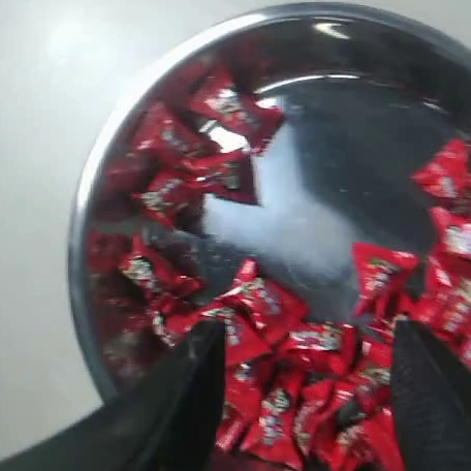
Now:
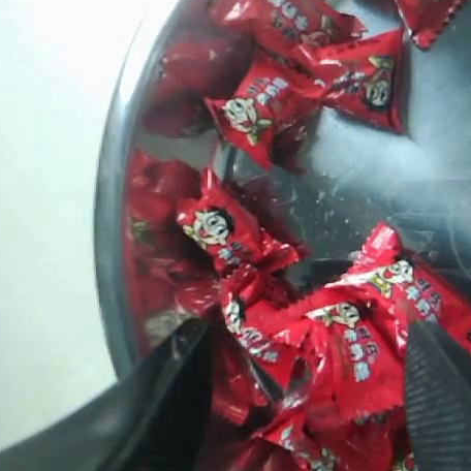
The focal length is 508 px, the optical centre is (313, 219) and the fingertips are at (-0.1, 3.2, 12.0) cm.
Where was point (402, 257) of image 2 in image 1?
[258, 275]
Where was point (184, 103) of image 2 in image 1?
[119, 198]
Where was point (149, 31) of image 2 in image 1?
[95, 159]
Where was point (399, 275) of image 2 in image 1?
[255, 285]
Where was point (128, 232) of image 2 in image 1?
[90, 285]
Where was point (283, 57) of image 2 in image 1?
[175, 166]
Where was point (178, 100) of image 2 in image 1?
[115, 196]
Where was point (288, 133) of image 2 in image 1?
[185, 210]
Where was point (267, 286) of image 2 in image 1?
[180, 306]
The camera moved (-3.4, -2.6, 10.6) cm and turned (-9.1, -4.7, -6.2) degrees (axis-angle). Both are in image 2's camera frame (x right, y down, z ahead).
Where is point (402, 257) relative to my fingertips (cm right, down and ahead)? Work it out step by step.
Match in image 1: (258, 275)
Lens distortion: small
Without the rotation = (258, 275) rotated by (9.1, 4.7, 6.2) degrees = (299, 190)
Shift in x = 299 - 402 = -103 px
Pixels from centre = 299 - 313 = -14 px
Depth = (focal length * move right - pixels from centre * move ahead) / shift = (508 * (-3.4) - (-14) * 10.6) / (-103) = (-1727.2 - (-148.4)) / (-103) = -1578.8 / (-103) = 15.3 cm
Right of the camera = (x - centre x) * depth / focal length = (402 - 313) * 15.3 / 508 = 2.7 cm
Down from the camera = (y - centre y) * depth / focal length = (257 - 219) * 15.3 / 508 = 1.1 cm
From the fingertips = (right, down, depth) - fingertips = (2.7, 1.1, 15.3) - (-0.1, 3.2, 12.0) = (2.8, -2.1, 3.3) cm
Between the fingers? no
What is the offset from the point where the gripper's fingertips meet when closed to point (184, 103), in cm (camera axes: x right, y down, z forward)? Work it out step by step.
Match in image 1: (119, 198)
Lens distortion: small, but the shift is too small to rely on once the turn is undone
Estimated depth ≈ 15.3 cm
Right of the camera = (x - centre x) * depth / focal length = (184 - 313) * 15.3 / 508 = -3.9 cm
Down from the camera = (y - centre y) * depth / focal length = (103 - 219) * 15.3 / 508 = -3.5 cm
From the fingertips = (right, down, depth) - fingertips = (-3.9, -3.5, 15.3) - (-0.1, 3.2, 12.0) = (-3.8, -6.7, 3.3) cm
Between the fingers? no
